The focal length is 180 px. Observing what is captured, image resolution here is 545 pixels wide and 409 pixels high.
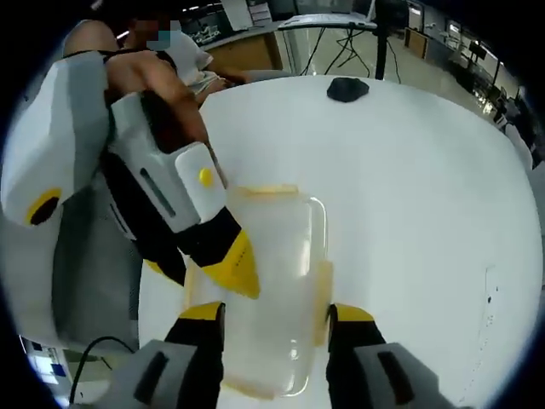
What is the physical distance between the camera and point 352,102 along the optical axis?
0.889 feet

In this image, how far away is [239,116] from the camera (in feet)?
1.039

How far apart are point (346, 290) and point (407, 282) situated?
79mm

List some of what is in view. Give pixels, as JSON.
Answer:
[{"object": "yellow latch", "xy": [322, 285]}]

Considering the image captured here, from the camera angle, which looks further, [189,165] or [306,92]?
[306,92]

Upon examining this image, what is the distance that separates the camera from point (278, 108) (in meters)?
0.300

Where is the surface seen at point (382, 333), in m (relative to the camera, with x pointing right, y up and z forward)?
(0.123, -0.132, 0.142)

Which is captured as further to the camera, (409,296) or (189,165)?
(409,296)

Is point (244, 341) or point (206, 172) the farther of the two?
point (244, 341)

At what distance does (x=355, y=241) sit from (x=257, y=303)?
0.435 ft

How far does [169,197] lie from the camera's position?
0.205ft

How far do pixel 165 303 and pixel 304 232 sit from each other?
22.8 centimetres

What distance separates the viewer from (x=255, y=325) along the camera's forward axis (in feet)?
0.586

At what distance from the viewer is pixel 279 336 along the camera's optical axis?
16.9cm

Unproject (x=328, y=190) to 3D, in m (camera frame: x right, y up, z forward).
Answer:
(0.069, 0.033, 0.218)

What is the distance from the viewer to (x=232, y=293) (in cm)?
19.8

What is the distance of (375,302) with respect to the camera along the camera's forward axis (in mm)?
158

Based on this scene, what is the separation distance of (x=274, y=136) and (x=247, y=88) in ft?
0.734
